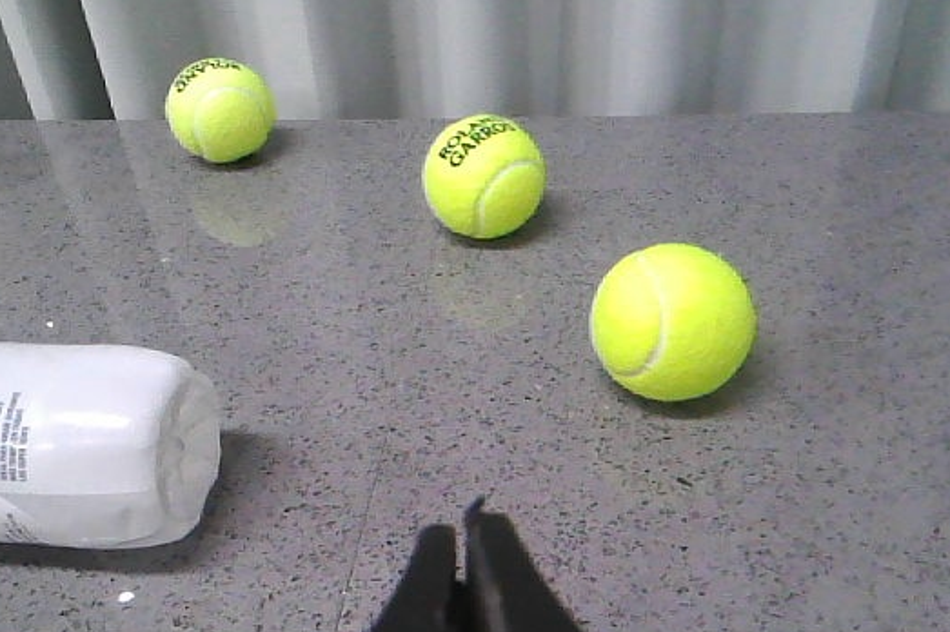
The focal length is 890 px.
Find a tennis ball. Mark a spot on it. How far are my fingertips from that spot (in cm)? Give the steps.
Where the fingertips would meet: pixel (473, 587), depth ≈ 11.7 cm
Tennis ball: pixel (671, 318), depth ≈ 35.0 cm
Forward = object depth - fingertip depth = 35.0 - 11.7 = 23.3 cm
Right of the fingertips ≈ 8.3 cm
Down from the fingertips ≈ -4.1 cm
Distance = sqrt(forward^2 + right^2 + down^2) = sqrt(23.3^2 + 8.3^2 + (-4.1)^2) = 25.1 cm
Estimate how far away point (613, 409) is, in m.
0.385
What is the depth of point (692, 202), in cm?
53.0
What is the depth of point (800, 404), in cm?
38.2
